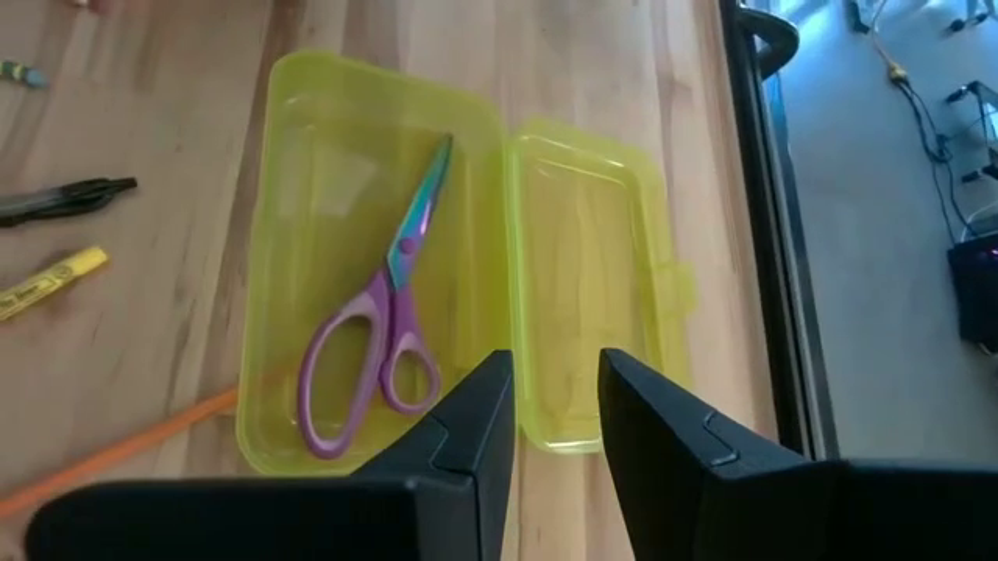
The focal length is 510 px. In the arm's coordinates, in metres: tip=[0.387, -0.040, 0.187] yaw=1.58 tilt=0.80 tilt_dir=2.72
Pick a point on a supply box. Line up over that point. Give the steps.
Supply box: pixel (312, 203)
Going straight down, the gripper lands at: (388, 427)
Gap right in the picture ~ -0.056 m
Gap up in the picture ~ 0.123 m
Picture right, in the arm's axes = (cos(yaw), sin(yaw)) = (cos(1.58), sin(1.58)) = (-0.009, 1.000)
Picture up, in the arm's axes = (-sin(yaw), cos(yaw)) = (-1.000, -0.009)
Move = gap right * picture right + gap up * picture up = -0.056 * (-0.009, 1.000) + 0.123 * (-1.000, -0.009) = (-0.122, -0.057) m
Target = tip + move = (0.387, -0.040) + (-0.122, -0.057) = (0.265, -0.097) m
Distance to move = sqrt((-0.122)**2 + (-0.057)**2) = 0.135 m
Lined up before the move (within 0.02 m)? 0.135 >= 0.02, so no
